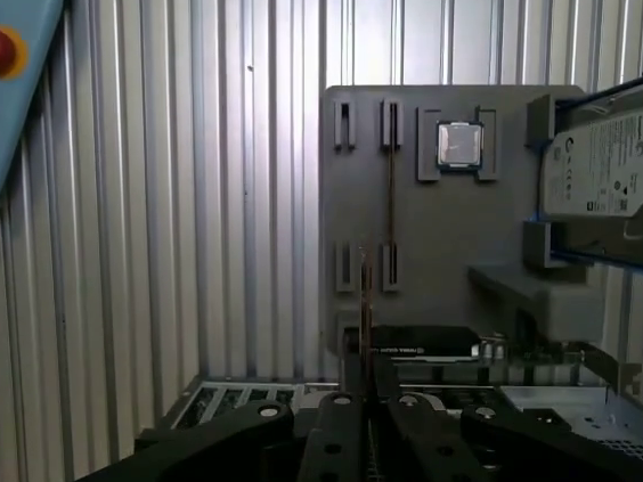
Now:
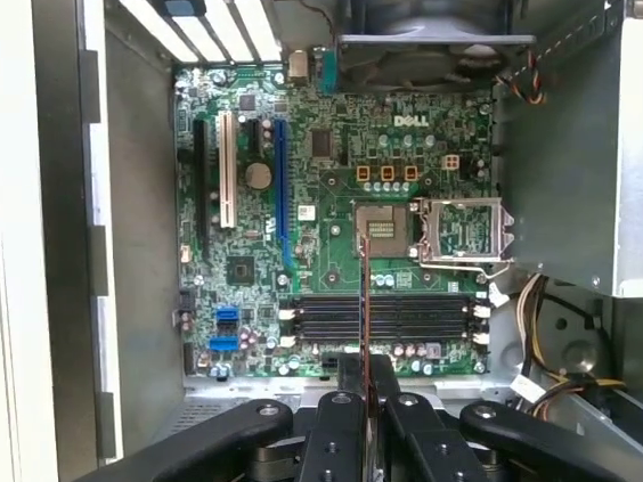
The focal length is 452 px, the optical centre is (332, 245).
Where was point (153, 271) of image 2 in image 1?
out of view
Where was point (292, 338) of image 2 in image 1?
out of view
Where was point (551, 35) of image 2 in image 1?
hidden
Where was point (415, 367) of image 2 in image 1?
out of view
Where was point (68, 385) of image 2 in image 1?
out of view
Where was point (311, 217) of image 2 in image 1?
out of view
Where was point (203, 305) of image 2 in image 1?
out of view
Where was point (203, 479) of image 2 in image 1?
on the gripper
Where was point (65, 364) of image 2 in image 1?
out of view
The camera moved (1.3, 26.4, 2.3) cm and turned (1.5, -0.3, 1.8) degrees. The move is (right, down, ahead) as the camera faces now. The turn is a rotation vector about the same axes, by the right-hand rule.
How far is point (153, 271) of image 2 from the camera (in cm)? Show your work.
Same point in image 1: out of view, so can't triangulate
Estimated depth ≈ 31.2 cm
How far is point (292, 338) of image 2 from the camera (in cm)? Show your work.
Same point in image 1: out of view, so can't triangulate
Estimated depth ≈ 34.5 cm
